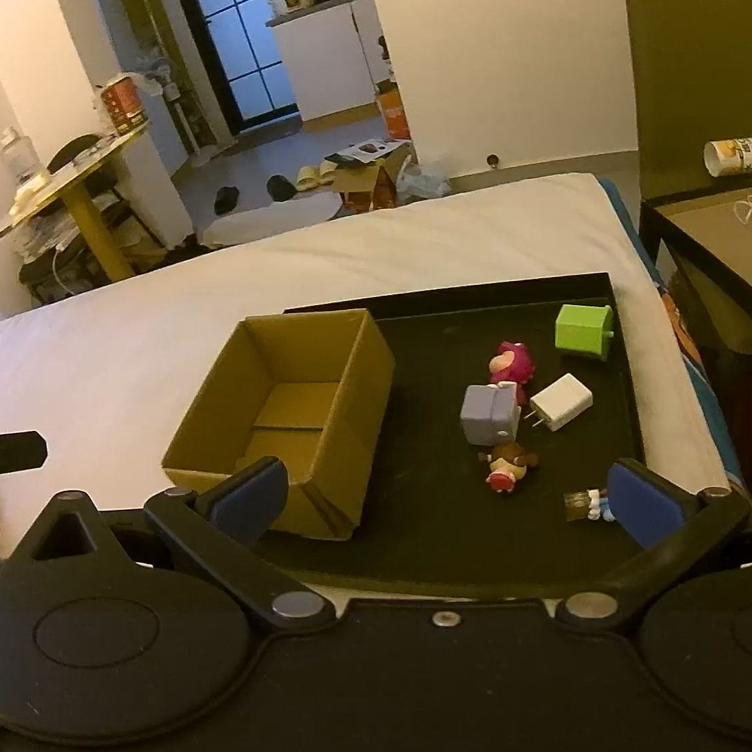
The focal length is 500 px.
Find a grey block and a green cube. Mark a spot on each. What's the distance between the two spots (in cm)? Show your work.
Grey block: pixel (488, 413), depth ~ 38.9 cm
Green cube: pixel (583, 330), depth ~ 42.9 cm
Difference across the image ~ 11.0 cm
Depth difference = 42.9 - 38.9 = 4.0 cm
Total distance = sqrt(difference across the image**2 + depth difference**2) = sqrt(11.0**2 + 4.0**2) = 11.7 cm
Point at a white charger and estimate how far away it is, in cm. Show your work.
Location: (561, 402)
Opposite edges: (538, 418), (585, 386)
Size in the image = sqrt((585 - 538)**2 + (418 - 386)**2) = 57 px
Physical size ~ 4.9 cm
Depth = focal length * physical size / size in the image = 500 * 4.9 / 57 = 43.0 cm
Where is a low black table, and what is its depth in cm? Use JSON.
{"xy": [747, 261], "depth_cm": 52.4}
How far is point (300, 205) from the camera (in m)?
1.781
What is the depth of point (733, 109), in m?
0.642
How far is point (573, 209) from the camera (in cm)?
63.7
